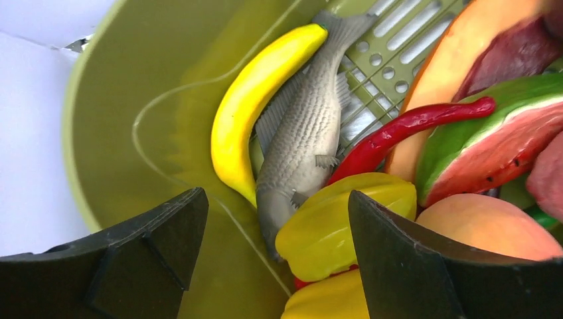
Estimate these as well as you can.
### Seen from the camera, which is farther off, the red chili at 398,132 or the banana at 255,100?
banana

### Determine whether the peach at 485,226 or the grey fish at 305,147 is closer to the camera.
peach

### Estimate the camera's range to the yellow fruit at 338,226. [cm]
17.0

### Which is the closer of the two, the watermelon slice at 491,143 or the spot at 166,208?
spot at 166,208

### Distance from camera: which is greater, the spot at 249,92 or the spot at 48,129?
spot at 48,129

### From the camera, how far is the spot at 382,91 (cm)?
24.3

